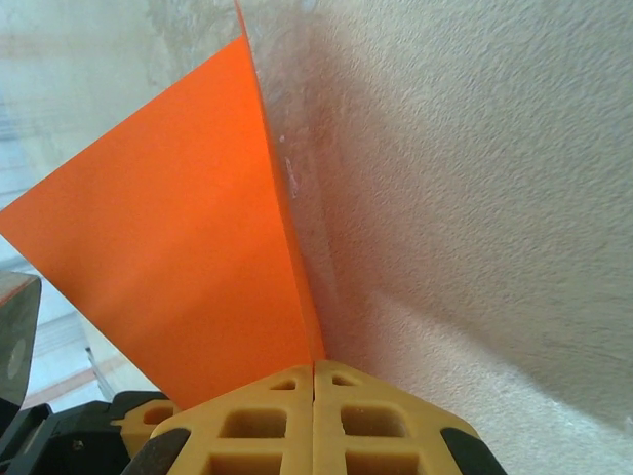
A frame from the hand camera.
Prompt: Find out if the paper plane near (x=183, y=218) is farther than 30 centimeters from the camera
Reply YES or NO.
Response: NO

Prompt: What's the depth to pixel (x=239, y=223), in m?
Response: The camera is 0.11 meters from pixel (x=239, y=223).

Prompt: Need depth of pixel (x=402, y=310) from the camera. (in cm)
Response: 11 centimeters or so.

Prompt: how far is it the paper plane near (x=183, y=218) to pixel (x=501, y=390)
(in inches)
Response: Looks like 4 inches.

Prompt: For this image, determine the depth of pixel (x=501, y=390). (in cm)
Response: Somewhere near 9 centimeters.

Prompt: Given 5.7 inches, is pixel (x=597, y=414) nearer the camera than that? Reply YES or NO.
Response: YES

